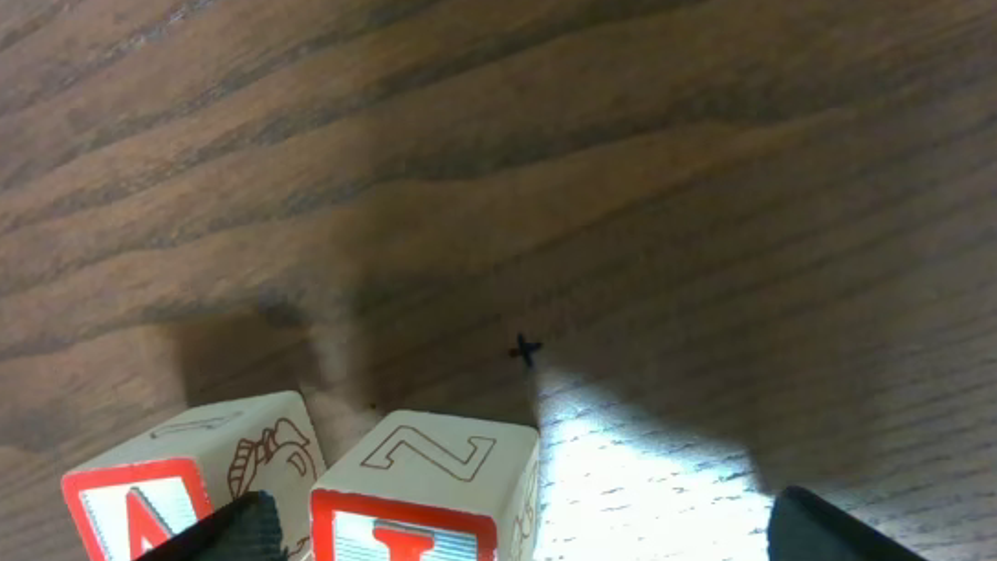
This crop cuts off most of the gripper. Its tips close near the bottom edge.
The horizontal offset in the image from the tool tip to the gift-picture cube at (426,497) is 1.3 cm to the left.
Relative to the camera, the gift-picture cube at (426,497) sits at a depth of 8.6 cm.
